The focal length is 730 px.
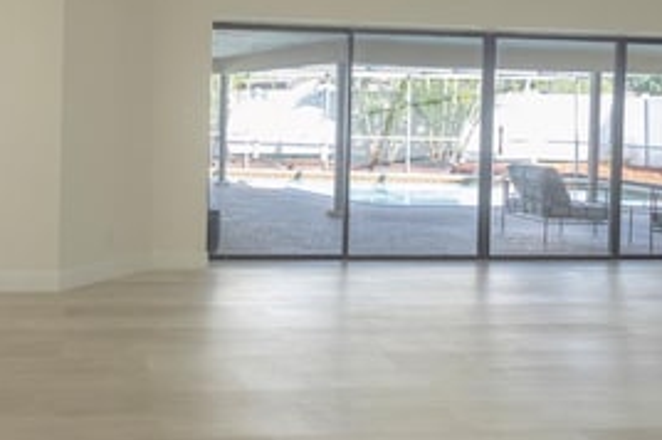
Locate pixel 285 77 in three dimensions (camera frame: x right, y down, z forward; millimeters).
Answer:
(-421, -1274, 6458)

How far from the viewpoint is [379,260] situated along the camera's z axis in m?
6.51

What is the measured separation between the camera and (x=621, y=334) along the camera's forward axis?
15.8ft

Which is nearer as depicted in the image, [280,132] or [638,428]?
[638,428]

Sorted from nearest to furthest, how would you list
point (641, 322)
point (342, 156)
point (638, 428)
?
point (638, 428) → point (641, 322) → point (342, 156)

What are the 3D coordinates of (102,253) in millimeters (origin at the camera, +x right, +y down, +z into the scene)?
(-1691, 248, 5262)

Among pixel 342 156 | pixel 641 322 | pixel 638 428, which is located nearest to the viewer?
pixel 638 428

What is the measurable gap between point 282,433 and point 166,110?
125 inches

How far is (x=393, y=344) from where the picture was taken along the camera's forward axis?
4264 millimetres

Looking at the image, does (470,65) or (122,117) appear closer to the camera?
(122,117)

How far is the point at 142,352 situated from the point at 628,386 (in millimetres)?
2341

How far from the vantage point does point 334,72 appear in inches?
248

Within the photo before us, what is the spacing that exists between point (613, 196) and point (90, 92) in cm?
480

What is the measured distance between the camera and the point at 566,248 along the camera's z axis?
732 centimetres

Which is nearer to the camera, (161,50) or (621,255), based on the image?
(161,50)

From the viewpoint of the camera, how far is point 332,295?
5261mm

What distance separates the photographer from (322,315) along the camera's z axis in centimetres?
475

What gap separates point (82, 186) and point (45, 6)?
51.1 inches

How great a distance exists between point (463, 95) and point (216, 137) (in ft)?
7.37

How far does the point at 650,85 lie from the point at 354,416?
17.3 feet

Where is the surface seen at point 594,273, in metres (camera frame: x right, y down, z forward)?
(2.07, 0.38, 6.61)

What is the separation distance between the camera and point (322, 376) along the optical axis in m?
3.68

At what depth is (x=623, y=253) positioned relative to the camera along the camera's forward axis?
7418 mm
